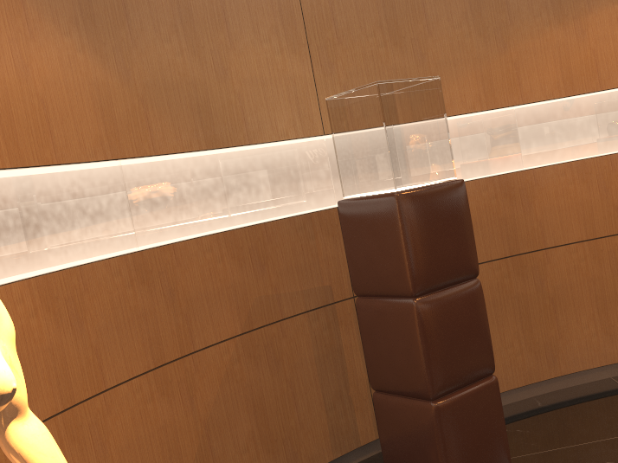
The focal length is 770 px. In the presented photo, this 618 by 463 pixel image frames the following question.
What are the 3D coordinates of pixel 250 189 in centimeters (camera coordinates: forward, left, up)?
(394, 30, 21)

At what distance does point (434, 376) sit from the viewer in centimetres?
348

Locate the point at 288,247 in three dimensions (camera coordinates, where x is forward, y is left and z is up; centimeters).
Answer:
(407, 11, -8)

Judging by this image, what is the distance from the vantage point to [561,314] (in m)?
4.81

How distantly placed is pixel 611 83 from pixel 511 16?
2.54ft

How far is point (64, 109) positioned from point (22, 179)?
38 centimetres

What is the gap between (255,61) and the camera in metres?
4.02

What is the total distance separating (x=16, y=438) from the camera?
172 centimetres

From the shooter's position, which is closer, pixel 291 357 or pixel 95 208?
pixel 95 208

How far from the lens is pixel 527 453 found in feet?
13.0

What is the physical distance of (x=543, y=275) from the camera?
4787 millimetres

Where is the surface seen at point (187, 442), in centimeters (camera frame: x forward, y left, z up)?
(349, 55, -95)

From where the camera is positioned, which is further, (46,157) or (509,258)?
(509,258)

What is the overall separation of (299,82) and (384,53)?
2.00 ft

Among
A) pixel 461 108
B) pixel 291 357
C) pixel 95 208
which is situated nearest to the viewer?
pixel 95 208

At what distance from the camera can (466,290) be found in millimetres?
3627

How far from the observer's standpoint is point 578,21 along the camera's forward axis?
15.5 feet

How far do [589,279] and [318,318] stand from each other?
1878 mm

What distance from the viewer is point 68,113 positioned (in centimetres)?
316

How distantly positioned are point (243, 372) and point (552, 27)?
2.85 m

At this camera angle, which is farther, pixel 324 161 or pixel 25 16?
pixel 324 161

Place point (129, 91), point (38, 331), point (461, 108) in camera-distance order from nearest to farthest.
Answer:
point (38, 331) → point (129, 91) → point (461, 108)

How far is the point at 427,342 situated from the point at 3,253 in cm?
180
